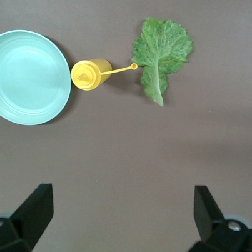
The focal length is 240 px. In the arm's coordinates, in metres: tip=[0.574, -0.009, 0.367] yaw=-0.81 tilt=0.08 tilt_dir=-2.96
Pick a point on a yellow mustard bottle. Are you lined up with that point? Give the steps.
Yellow mustard bottle: pixel (90, 74)
Going straight down, the gripper lands at: (141, 99)
Offset right in the picture: about -0.074 m
Offset up in the picture: about 0.066 m
Picture right, in the arm's axes = (cos(yaw), sin(yaw)) = (cos(-0.81), sin(-0.81)) = (0.689, -0.724)
Picture up, in the arm's axes = (-sin(yaw), cos(yaw)) = (0.724, 0.689)
Move = offset right * picture right + offset up * picture up = -0.074 * (0.689, -0.724) + 0.066 * (0.724, 0.689) = (-0.003, 0.099) m
New position = tip + move = (0.574, -0.009) + (-0.003, 0.099) = (0.571, 0.090) m
Distance to move = sqrt((-0.003)^2 + 0.099^2) = 0.099 m
Lined up (within 0.02 m)? 0.099 >= 0.02, so no
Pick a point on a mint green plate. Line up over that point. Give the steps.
Mint green plate: pixel (24, 77)
Going straight down, the gripper lands at: (141, 99)
Offset right in the picture: about -0.252 m
Offset up in the picture: about 0.052 m
Picture right, in the arm's axes = (cos(yaw), sin(yaw)) = (cos(-0.81), sin(-0.81)) = (0.689, -0.724)
Picture up, in the arm's axes = (-sin(yaw), cos(yaw)) = (0.724, 0.689)
Move = offset right * picture right + offset up * picture up = -0.252 * (0.689, -0.724) + 0.052 * (0.724, 0.689) = (-0.136, 0.218) m
New position = tip + move = (0.574, -0.009) + (-0.136, 0.218) = (0.438, 0.209) m
Distance to move = sqrt((-0.136)^2 + 0.218^2) = 0.257 m
Lined up to begin with (within 0.02 m)? 0.257 >= 0.02, so no
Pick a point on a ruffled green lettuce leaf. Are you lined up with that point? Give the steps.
Ruffled green lettuce leaf: pixel (162, 58)
Going straight down, the gripper lands at: (141, 99)
Offset right in the picture: about 0.042 m
Offset up in the picture: about 0.089 m
Picture right, in the arm's axes = (cos(yaw), sin(yaw)) = (cos(-0.81), sin(-0.81)) = (0.689, -0.724)
Picture up, in the arm's axes = (-sin(yaw), cos(yaw)) = (0.724, 0.689)
Move = offset right * picture right + offset up * picture up = 0.042 * (0.689, -0.724) + 0.089 * (0.724, 0.689) = (0.093, 0.031) m
New position = tip + move = (0.574, -0.009) + (0.093, 0.031) = (0.667, 0.022) m
Distance to move = sqrt(0.093^2 + 0.031^2) = 0.098 m
Lined up (within 0.02 m)? 0.098 >= 0.02, so no
